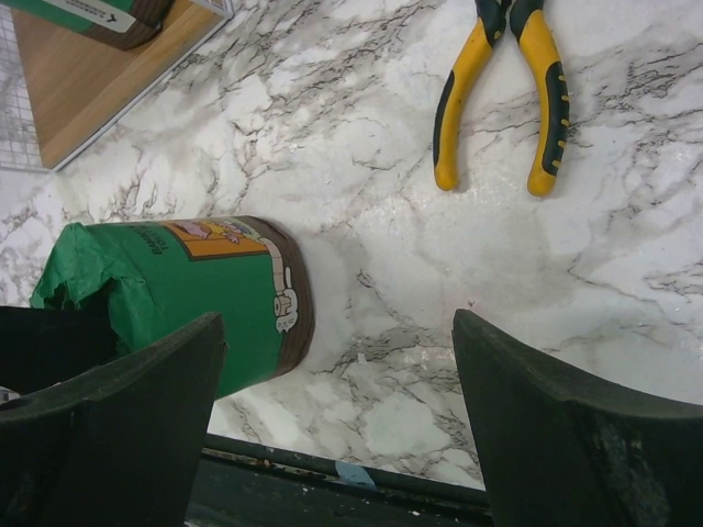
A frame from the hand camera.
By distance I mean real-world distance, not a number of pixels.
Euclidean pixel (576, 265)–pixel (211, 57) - 294 mm
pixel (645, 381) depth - 195 mm
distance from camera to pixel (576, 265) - 206 mm
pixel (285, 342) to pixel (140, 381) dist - 179 mm
